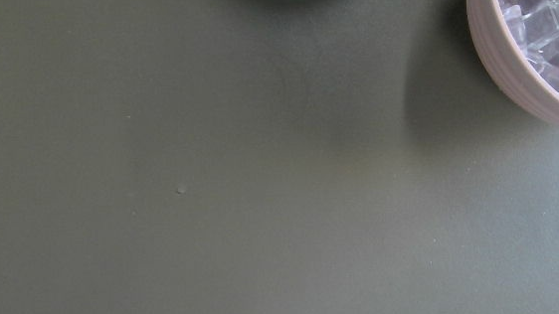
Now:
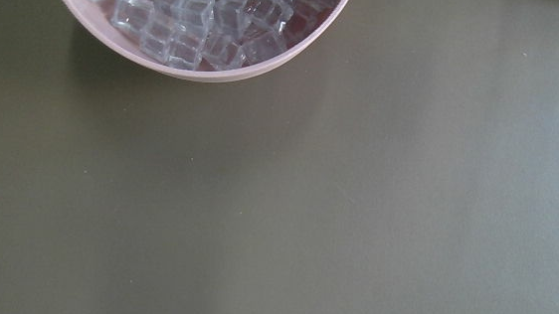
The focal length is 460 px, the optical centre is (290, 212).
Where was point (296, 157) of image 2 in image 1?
out of view
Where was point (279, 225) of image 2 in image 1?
out of view
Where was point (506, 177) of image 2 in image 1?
out of view
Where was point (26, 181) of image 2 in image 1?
[375, 258]
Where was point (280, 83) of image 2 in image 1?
out of view
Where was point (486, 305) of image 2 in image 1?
out of view
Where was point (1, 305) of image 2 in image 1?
out of view
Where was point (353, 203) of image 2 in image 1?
out of view
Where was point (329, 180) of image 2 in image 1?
out of view
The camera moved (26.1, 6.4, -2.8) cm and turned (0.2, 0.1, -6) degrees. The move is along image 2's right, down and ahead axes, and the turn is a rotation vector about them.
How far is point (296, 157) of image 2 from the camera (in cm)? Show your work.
In image 1: out of view, so can't triangulate
Estimated depth: about 36.7 cm
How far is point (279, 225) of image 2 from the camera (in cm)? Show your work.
In image 1: out of view, so can't triangulate
Estimated depth: about 36.6 cm
